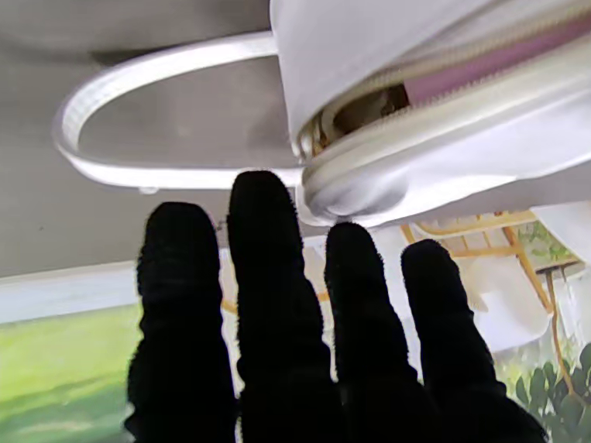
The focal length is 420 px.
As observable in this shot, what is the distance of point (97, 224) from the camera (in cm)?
35.6

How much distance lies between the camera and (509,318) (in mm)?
636

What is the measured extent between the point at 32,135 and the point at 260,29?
0.418 feet

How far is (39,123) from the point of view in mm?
220

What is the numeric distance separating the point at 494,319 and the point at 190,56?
61.3 cm

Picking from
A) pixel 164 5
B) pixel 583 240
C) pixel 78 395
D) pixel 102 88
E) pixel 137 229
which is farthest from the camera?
pixel 583 240

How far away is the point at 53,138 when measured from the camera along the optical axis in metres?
0.234

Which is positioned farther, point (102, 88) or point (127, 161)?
point (127, 161)

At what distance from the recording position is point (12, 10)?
15.8cm

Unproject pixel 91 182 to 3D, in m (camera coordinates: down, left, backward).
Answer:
(-0.024, 0.121, -0.285)

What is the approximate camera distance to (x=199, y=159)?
0.275 meters

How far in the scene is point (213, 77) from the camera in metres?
0.202

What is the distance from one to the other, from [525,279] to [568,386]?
0.195 metres

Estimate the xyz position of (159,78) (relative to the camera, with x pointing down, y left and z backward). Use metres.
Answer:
(-0.062, 0.057, -0.196)

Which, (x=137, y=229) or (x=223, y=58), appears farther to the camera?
(x=137, y=229)

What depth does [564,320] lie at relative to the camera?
660 millimetres

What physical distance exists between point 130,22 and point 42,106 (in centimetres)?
6.9

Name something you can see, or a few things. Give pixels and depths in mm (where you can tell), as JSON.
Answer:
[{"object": "pouch", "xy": [492, 22]}, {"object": "white loop handle", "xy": [128, 83], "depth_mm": 197}]
